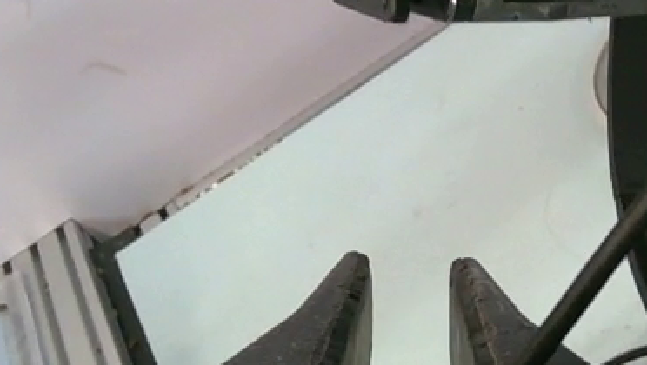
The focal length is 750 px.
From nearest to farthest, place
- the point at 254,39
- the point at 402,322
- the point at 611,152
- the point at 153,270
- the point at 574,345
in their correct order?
the point at 611,152 → the point at 574,345 → the point at 402,322 → the point at 153,270 → the point at 254,39

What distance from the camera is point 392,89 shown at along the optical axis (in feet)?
2.30

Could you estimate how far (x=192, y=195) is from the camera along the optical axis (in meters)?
0.78

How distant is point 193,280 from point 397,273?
184 millimetres

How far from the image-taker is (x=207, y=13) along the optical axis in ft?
2.31

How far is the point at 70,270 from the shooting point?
2.378ft

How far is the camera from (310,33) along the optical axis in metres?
0.76

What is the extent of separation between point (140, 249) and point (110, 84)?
15.3 cm

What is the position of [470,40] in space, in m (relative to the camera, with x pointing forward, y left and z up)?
(0.701, -0.141, 0.135)

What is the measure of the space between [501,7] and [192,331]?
52.2 cm

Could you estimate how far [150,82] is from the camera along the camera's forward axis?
2.367 feet

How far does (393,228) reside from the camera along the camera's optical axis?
0.60 metres

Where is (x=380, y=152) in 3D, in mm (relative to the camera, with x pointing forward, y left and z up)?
(657, -51, 27)

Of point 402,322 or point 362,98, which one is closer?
point 402,322

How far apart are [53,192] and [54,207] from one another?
19mm

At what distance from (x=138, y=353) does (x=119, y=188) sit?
0.665 ft

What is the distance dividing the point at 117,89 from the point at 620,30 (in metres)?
0.60

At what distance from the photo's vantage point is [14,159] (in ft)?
2.33

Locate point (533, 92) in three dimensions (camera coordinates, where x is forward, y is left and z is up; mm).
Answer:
(628, -181, 77)

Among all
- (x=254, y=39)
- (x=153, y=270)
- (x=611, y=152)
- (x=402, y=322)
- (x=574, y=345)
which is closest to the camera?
(x=611, y=152)

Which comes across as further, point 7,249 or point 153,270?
point 7,249

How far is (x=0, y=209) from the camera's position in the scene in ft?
2.41

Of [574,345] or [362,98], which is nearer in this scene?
[574,345]
